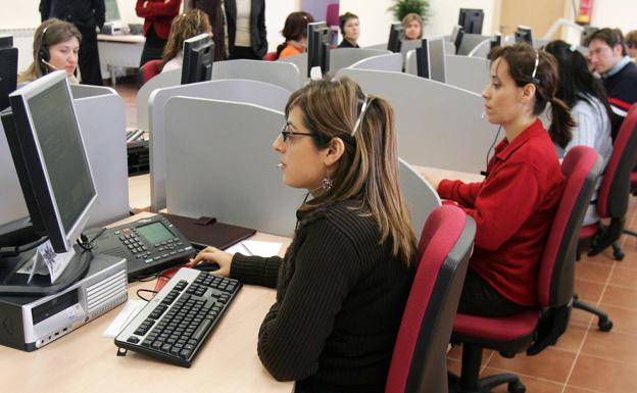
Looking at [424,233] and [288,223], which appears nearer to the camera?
[424,233]

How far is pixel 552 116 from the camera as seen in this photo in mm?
2432

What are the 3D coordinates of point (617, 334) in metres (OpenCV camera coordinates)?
(1.18, 0.55, 2.81)

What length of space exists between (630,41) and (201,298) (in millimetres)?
4745

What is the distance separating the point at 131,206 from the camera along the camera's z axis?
217 centimetres

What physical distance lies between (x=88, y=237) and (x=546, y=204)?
3.87 ft

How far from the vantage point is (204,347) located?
1.34 m

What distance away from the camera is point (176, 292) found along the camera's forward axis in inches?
58.5

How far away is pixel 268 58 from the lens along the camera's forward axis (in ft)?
16.6

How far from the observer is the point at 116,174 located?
1974mm

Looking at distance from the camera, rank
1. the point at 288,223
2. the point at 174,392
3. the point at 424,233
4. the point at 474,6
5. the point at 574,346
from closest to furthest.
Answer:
1. the point at 174,392
2. the point at 424,233
3. the point at 288,223
4. the point at 574,346
5. the point at 474,6

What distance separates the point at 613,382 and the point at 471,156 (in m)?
1.05

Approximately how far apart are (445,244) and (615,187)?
5.78ft

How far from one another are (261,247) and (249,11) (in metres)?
3.87

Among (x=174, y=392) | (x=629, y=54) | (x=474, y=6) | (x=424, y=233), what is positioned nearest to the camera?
(x=174, y=392)

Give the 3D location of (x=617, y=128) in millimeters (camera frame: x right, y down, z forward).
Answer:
(1413, -324, 3357)

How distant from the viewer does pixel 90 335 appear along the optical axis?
4.49 feet

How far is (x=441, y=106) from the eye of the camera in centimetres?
299

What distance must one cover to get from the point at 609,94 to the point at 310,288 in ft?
10.5

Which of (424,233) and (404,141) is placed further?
(404,141)

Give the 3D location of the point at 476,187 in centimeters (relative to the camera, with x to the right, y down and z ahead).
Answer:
(51, -3, 229)

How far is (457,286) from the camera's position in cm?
126
